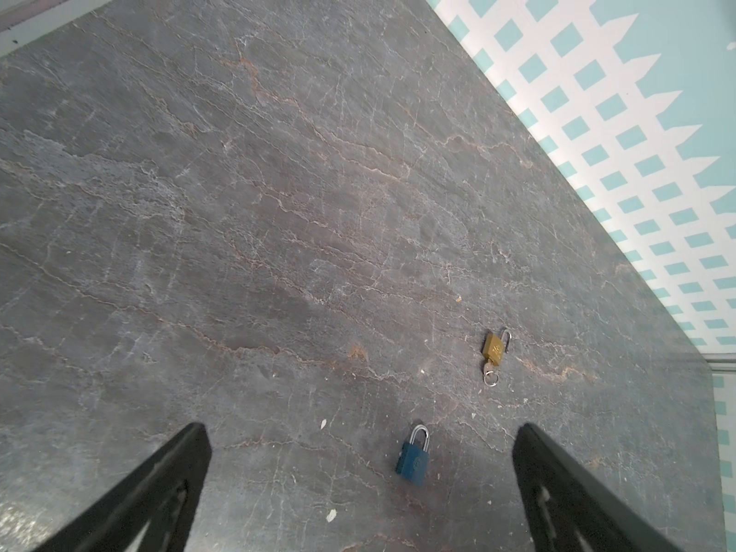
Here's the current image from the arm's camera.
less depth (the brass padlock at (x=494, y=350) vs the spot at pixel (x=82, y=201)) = the spot at pixel (x=82, y=201)
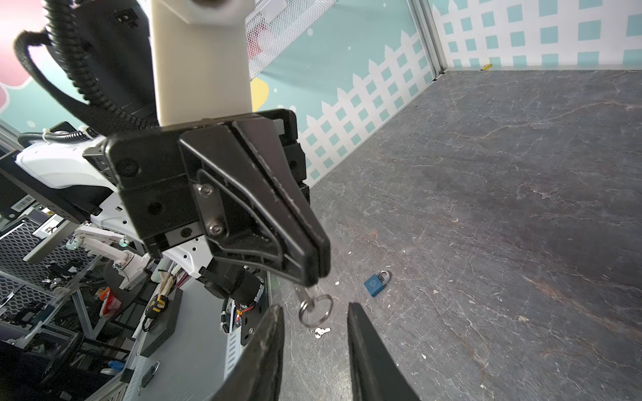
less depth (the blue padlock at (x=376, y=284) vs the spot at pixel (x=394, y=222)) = the blue padlock at (x=376, y=284)
